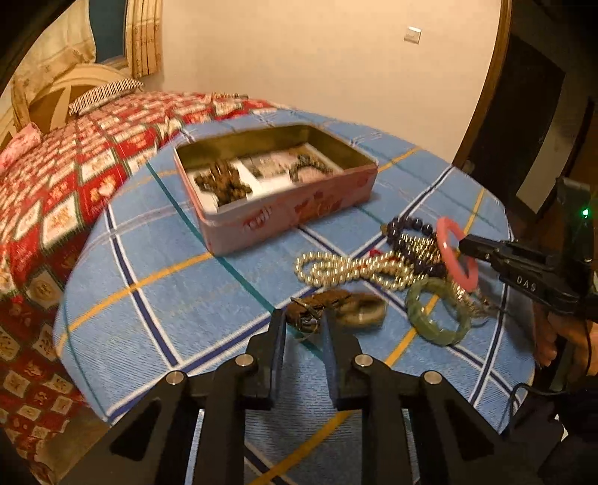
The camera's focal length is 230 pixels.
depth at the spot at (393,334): 15.4 centimeters
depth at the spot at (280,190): 17.5 centimeters
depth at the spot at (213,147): 24.9 centimeters
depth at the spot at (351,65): 96.8 centimeters
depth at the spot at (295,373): 12.7 centimeters
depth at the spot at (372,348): 14.5 centimeters
